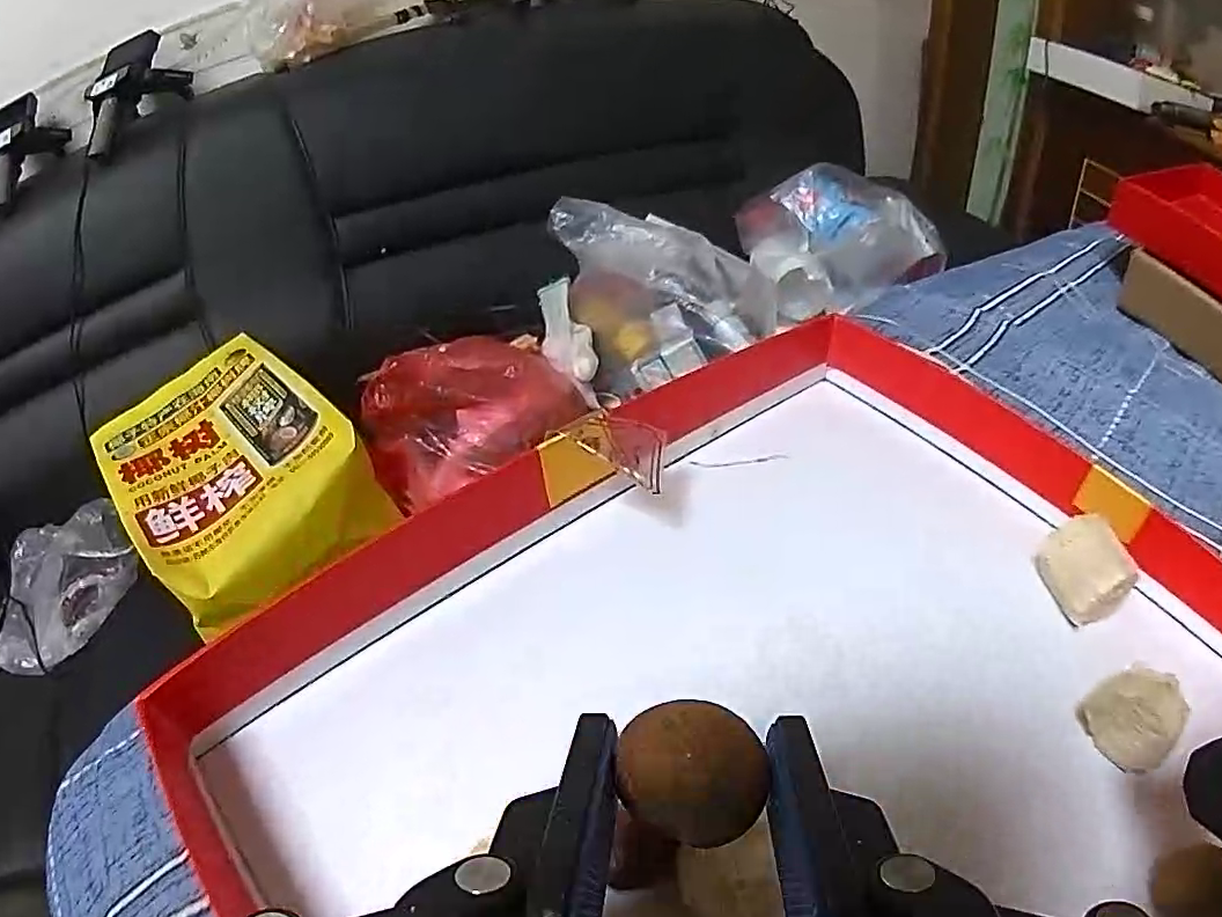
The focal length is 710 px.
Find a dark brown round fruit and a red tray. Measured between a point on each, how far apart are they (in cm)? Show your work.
Dark brown round fruit: at (687, 768), depth ≈ 10.5 cm
Red tray: at (1183, 214), depth ≈ 30.8 cm
Difference in the image plane ≈ 38.1 cm
Depth difference = 30.8 - 10.5 = 20.3 cm
Total distance = √(difference in the image plane² + depth difference²) = √(38.1² + 20.3²) = 43.2 cm
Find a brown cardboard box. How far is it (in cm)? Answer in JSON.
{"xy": [1157, 298], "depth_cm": 33.4}
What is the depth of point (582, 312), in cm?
76.6
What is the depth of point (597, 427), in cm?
19.7
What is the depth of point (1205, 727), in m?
0.171
